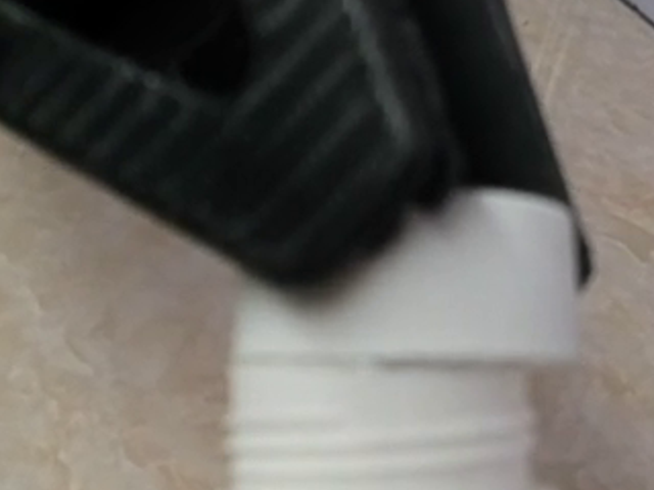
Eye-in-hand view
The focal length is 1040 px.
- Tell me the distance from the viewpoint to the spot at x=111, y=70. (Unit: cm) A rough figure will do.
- 8 cm
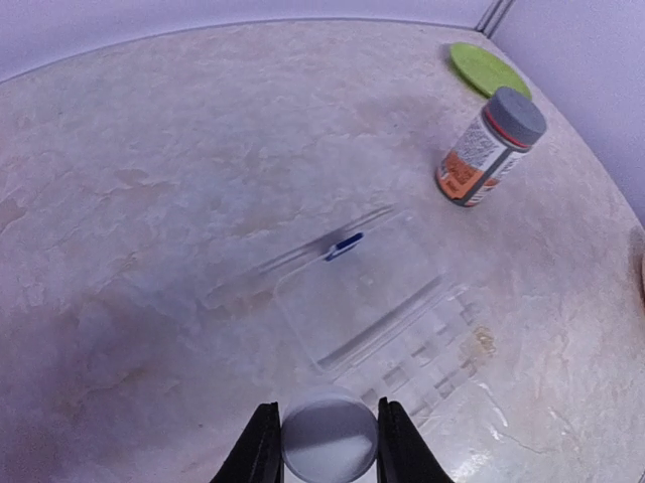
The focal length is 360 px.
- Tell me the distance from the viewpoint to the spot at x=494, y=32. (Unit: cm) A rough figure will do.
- 63 cm
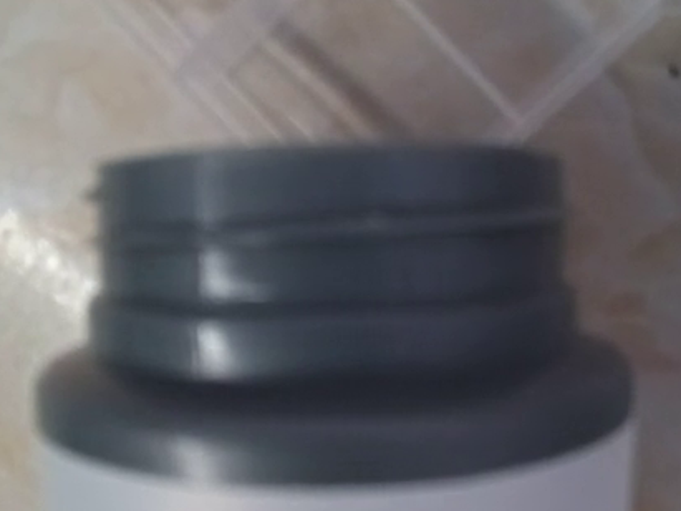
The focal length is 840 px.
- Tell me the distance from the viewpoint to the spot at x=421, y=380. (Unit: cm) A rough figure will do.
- 7 cm
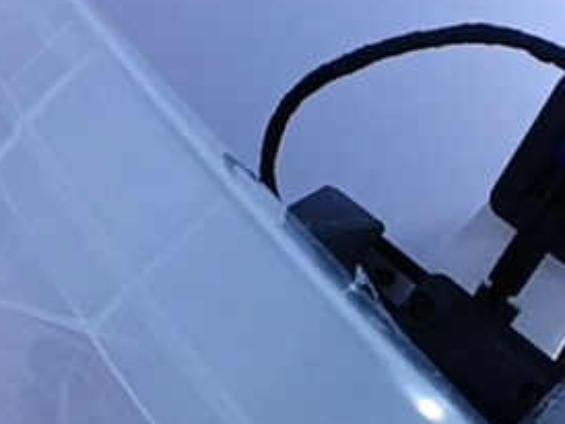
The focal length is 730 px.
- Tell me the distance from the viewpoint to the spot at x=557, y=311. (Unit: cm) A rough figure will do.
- 21 cm
